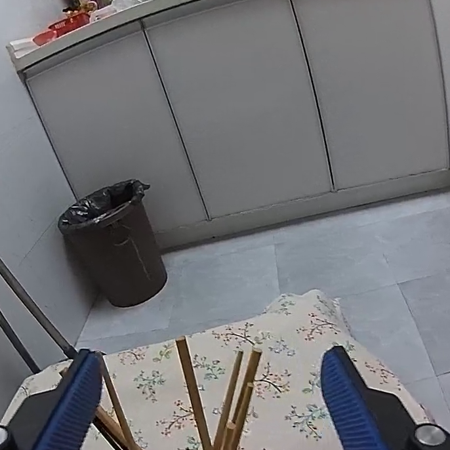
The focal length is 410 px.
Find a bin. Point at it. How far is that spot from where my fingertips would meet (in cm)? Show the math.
Where the fingertips would meet: pixel (216, 365), depth ≈ 12.9 cm
Bin: pixel (108, 231), depth ≈ 103.3 cm
Ahead = object depth - fingertip depth = 103.3 - 12.9 = 90.4 cm
Right of the fingertips ≈ -27.3 cm
Down from the fingertips ≈ -9.6 cm
Distance = sqrt(ahead^2 + right^2 + down^2) = sqrt(90.4^2 + (-27.3)^2 + (-9.6)^2) = 94.9 cm
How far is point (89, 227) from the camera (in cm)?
101.1
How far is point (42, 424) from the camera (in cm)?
8.1
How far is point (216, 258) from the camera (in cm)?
125.7
